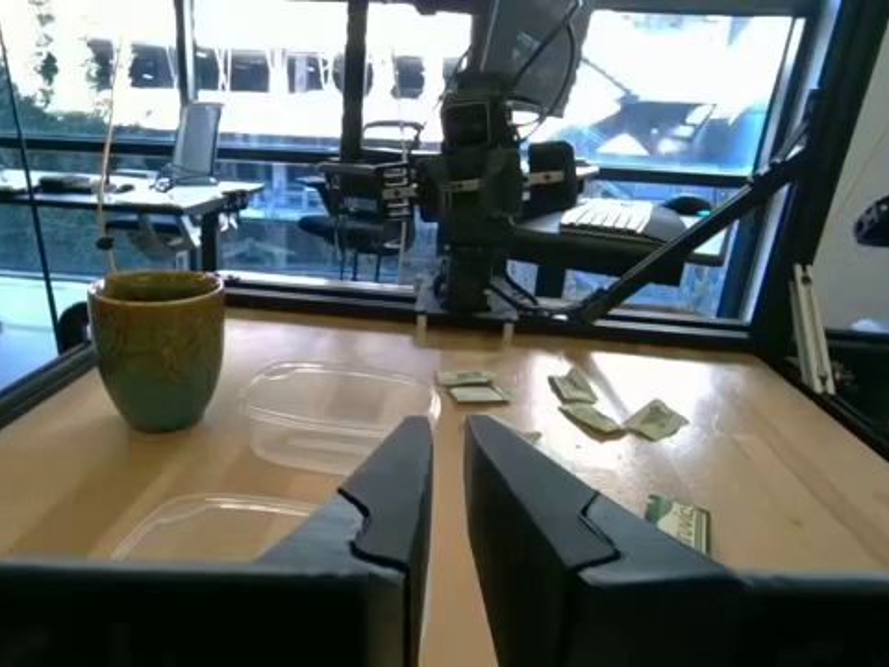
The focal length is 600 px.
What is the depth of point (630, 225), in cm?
105.5
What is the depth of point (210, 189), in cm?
239.4
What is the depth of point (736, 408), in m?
0.571
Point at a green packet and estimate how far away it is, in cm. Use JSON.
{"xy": [684, 519], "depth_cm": 40.0}
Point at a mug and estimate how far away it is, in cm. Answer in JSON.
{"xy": [156, 308], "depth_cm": 42.5}
